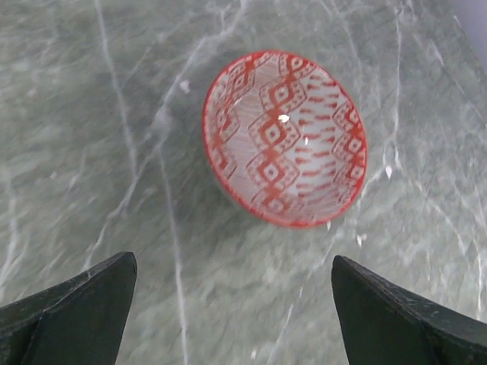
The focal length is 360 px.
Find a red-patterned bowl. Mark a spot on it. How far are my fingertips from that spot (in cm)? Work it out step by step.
Where the fingertips would meet: pixel (238, 265), depth ≈ 14.9 cm
Red-patterned bowl: pixel (285, 142), depth ≈ 28.2 cm
Forward = object depth − fingertip depth = 28.2 − 14.9 = 13.3 cm
Right of the fingertips ≈ 3.7 cm
Down from the fingertips ≈ -7.9 cm
Total distance = √(forward² + right² + down²) = √(13.3² + 3.7² + (-7.9)²) = 15.9 cm
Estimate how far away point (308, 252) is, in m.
0.286
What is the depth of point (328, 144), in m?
0.272
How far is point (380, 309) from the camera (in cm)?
9.7
